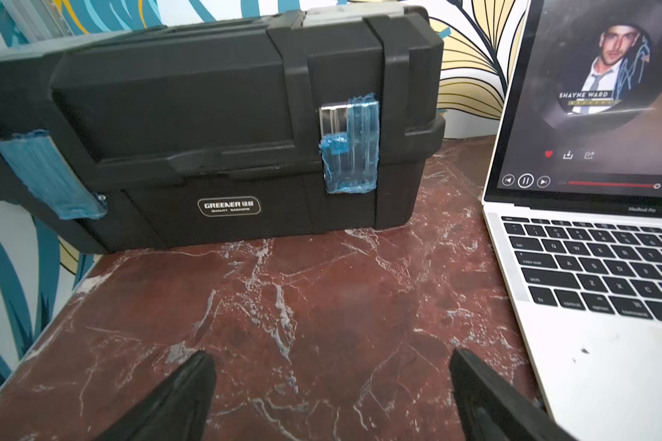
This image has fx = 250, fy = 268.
What's the offset between my fingertips and the black toolbox located at 178,115, per axis of my own frame? -> Left 11.6 centimeters, up 6.9 centimeters, forward 13.8 centimeters
What forward advance puts the fingertips level with the laptop located at 583,202? -> Approx. 18.4 centimeters
How should I move, left or right, to get my gripper in line with the laptop located at 583,202? -> Right
